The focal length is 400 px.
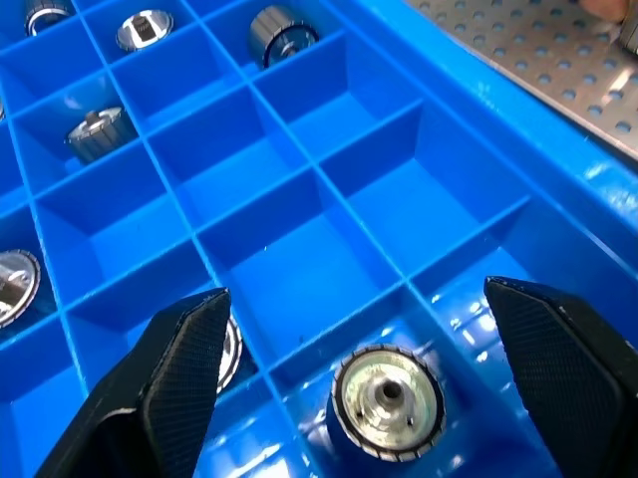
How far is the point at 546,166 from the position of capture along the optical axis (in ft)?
0.38

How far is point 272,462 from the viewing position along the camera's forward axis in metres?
0.14

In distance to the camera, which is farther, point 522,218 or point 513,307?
point 522,218

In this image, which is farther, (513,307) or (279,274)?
(279,274)

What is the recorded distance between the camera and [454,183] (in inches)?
6.48

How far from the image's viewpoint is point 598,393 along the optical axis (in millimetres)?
64

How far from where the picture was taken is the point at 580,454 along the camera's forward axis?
0.07 meters

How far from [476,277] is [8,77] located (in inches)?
10.11

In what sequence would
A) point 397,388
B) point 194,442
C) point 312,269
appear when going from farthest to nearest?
point 312,269 > point 397,388 > point 194,442

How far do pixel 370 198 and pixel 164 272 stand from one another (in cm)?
9.3

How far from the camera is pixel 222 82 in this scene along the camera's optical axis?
0.22 meters

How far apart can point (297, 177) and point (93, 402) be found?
4.21 inches

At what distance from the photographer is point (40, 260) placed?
0.567ft

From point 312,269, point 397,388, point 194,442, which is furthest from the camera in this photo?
point 312,269

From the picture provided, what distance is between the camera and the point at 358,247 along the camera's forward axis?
0.16 meters

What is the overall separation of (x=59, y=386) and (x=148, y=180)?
9.6cm

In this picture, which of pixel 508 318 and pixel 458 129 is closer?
pixel 508 318

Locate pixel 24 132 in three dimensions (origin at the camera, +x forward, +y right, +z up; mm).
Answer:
(187, -142, 53)

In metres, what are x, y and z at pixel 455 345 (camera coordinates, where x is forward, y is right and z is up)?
(0.124, 0.043, -0.033)

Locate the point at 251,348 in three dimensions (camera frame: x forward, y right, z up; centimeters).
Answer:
(12.5, -2.1, -3.4)

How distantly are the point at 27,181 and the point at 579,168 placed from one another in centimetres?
20.5

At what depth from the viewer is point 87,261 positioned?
17.4 centimetres

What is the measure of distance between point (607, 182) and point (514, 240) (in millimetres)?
42
